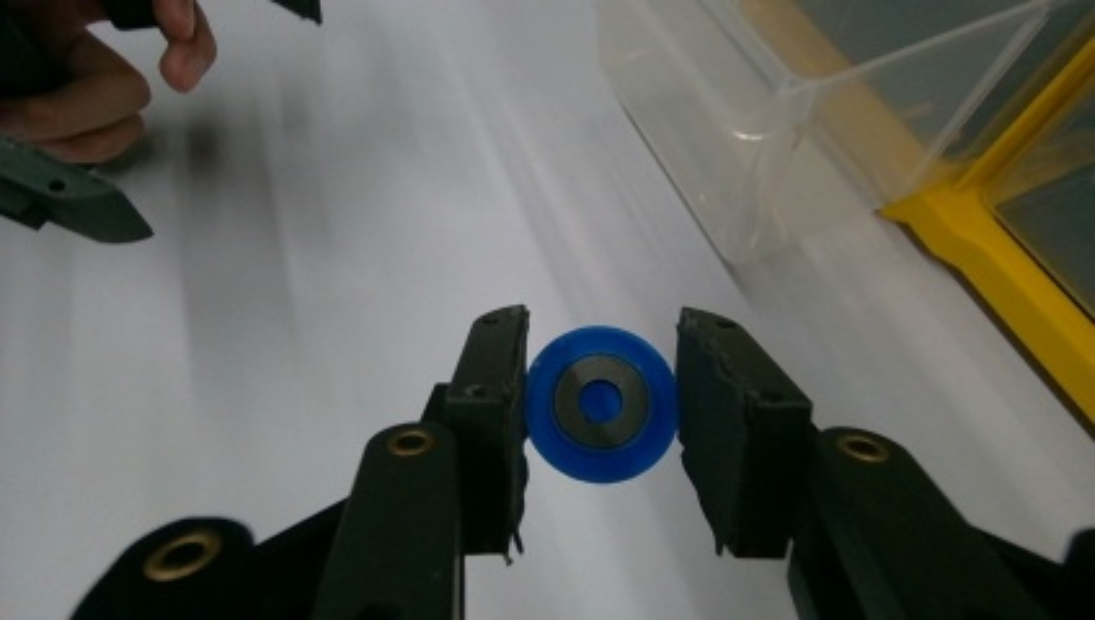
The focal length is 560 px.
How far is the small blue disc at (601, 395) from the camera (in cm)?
8.7
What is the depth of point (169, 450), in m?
0.199
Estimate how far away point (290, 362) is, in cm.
21.2
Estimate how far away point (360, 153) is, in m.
0.258
